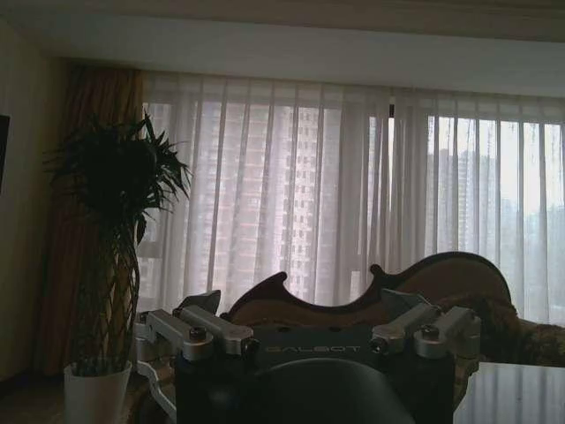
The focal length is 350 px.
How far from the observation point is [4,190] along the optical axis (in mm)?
2086

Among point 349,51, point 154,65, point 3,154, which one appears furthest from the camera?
point 154,65

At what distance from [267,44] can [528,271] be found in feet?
8.250

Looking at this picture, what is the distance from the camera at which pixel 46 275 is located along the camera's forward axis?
8.038 ft

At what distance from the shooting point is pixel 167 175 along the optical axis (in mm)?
2198

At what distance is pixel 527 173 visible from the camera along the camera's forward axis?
2.730 meters

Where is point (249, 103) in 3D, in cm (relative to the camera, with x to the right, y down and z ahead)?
(-27.7, -88.0, 273.5)

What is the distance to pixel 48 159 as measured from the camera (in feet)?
8.043

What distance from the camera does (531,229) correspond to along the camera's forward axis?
268.4 centimetres

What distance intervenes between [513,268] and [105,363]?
9.426 feet

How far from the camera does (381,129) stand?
9.020 ft

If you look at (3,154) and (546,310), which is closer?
(3,154)

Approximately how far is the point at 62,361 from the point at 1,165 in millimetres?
1421

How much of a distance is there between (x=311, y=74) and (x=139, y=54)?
1.199 metres

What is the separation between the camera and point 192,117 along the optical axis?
2.734m

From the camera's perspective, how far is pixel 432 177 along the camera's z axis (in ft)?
8.971

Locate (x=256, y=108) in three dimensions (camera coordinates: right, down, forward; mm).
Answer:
(-221, -845, 2732)

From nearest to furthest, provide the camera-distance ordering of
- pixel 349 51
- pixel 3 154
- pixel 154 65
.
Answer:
pixel 3 154 < pixel 349 51 < pixel 154 65

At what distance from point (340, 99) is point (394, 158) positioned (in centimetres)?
63.2

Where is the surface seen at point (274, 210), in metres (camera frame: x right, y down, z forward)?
(-0.080, -0.040, 2.664)

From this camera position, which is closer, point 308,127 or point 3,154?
point 3,154

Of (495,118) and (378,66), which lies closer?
(378,66)

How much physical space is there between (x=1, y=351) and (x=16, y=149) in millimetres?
1268
